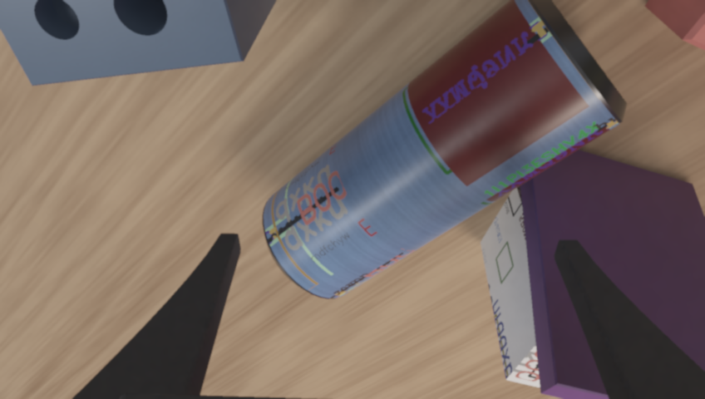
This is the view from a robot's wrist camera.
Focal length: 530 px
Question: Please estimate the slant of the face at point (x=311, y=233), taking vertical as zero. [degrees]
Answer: 55

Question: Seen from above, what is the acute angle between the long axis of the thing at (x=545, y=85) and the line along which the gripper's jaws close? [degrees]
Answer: 44

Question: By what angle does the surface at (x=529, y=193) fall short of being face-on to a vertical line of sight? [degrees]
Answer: 90

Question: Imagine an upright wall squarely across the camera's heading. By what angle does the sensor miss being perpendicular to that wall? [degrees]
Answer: 38

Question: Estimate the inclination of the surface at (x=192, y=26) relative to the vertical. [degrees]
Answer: 90

